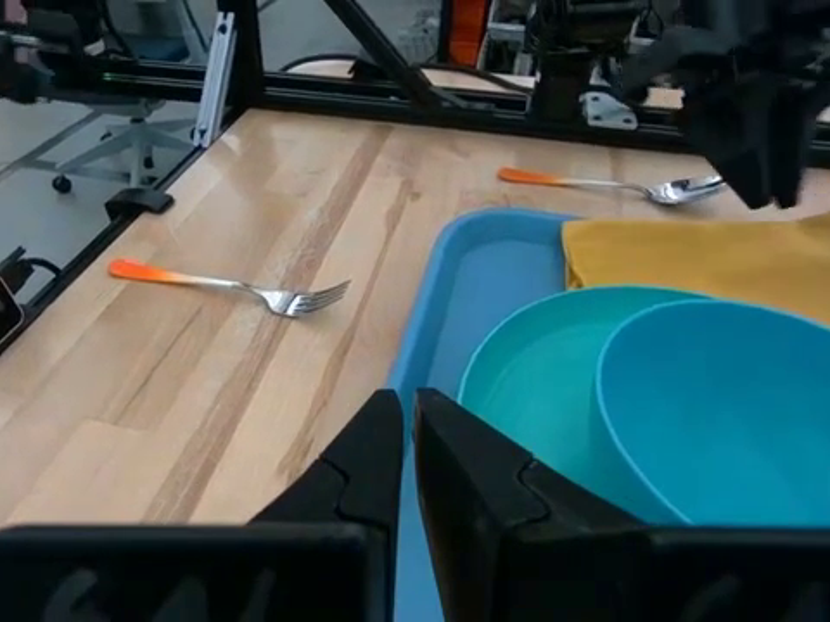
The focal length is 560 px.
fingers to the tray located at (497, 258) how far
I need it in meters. 0.371 meters
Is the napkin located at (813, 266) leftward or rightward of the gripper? Right
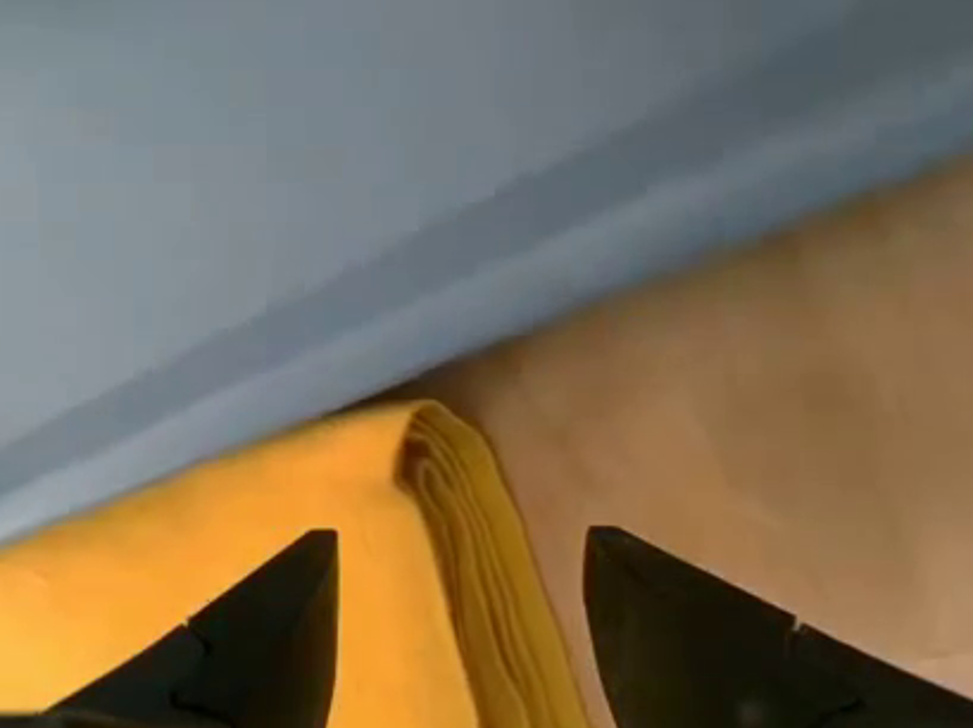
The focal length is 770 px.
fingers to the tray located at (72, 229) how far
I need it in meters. 0.109 meters
